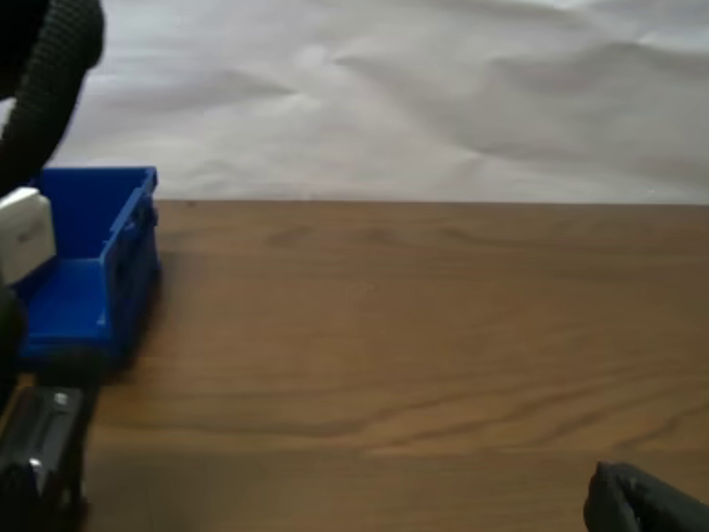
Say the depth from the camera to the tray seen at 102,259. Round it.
33 centimeters.
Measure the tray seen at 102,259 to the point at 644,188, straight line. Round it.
54 centimeters.
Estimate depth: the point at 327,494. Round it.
29 centimeters.
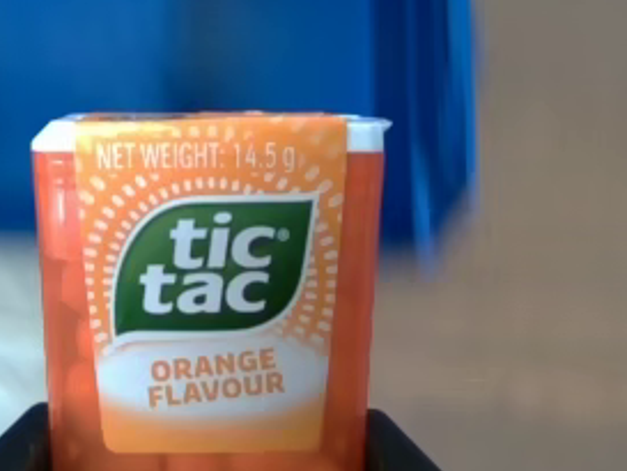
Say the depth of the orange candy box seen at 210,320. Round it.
8 centimeters.
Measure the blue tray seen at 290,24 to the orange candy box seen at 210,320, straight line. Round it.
26 centimeters.
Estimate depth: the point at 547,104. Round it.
35 centimeters.
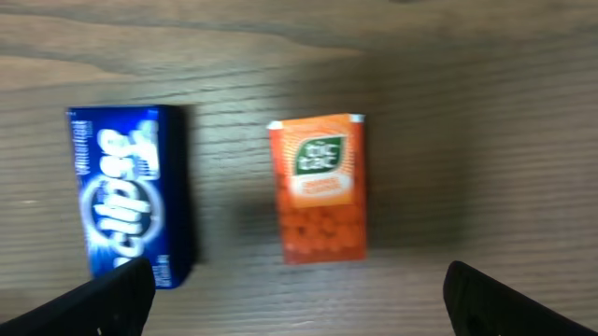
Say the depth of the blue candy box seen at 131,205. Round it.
12 centimeters.
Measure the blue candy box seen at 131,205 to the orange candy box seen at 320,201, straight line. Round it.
8 centimeters.
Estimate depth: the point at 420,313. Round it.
15 centimeters.
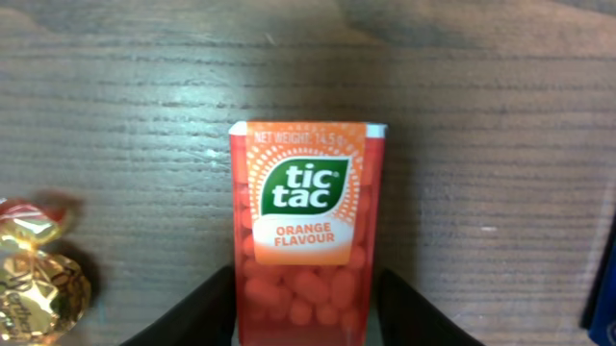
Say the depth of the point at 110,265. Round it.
9 centimeters.
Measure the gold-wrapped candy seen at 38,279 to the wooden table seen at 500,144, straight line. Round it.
13 centimeters.
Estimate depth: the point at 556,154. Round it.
9 centimeters.
